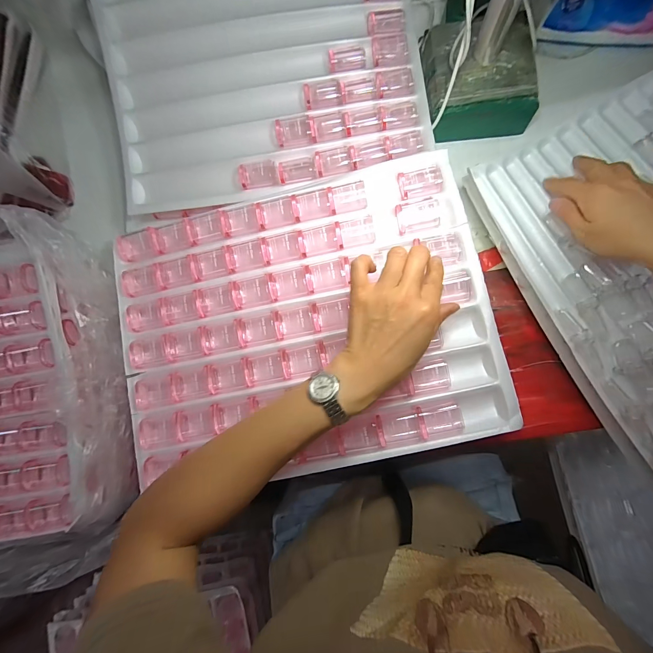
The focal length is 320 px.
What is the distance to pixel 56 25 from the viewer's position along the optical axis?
0.487 meters

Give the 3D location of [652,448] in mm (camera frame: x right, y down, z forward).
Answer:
(321, 120, 299)

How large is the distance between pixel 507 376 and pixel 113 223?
1.799 ft

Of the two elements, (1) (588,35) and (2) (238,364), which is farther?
(1) (588,35)

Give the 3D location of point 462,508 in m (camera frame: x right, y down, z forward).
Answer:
(0.164, 0.219, 0.370)

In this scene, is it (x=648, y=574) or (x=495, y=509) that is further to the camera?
(x=648, y=574)

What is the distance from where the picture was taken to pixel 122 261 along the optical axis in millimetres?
373

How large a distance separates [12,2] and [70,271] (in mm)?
412

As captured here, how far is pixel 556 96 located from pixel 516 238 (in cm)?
36.5

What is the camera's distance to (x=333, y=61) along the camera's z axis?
401mm

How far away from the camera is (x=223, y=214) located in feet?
1.178

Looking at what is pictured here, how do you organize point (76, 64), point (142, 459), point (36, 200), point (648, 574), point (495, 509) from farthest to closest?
point (648, 574) > point (76, 64) > point (36, 200) > point (495, 509) > point (142, 459)

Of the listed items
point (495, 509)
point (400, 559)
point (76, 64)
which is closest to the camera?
point (400, 559)

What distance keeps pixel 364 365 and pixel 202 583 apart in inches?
22.18

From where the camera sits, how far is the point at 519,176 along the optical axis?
36.8 cm

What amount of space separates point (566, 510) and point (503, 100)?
2.443 ft

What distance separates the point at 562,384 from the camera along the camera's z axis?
353mm

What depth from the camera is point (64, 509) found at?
33.6 cm

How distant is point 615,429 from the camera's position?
31.7cm

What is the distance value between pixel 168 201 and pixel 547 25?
1.764 ft

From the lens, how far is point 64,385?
34.2 cm

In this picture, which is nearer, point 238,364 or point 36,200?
point 238,364

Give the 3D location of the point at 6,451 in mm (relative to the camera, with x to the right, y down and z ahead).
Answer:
(-355, 139, 361)
